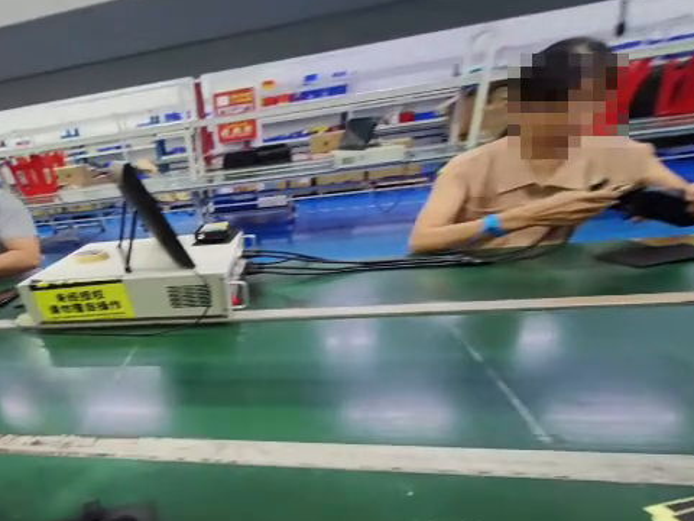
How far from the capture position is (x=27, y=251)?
1349 millimetres

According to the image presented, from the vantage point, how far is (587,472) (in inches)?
19.26

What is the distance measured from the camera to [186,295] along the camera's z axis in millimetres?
829

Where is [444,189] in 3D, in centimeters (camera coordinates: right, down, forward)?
(21.8, -22.2, 145.4)

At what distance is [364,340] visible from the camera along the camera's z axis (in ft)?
19.36

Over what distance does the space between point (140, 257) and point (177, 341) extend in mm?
245

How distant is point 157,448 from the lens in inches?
17.19

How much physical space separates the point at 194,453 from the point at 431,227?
1117 millimetres

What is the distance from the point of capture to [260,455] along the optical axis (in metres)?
0.45

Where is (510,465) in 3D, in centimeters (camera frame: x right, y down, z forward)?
(16.1, 26.7, 48.9)

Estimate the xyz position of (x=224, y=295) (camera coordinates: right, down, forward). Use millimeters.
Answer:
(-209, 74, 833)

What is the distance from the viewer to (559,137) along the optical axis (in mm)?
1316

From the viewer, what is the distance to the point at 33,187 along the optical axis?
4416 millimetres

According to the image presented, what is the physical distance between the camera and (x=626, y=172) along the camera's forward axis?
1480mm
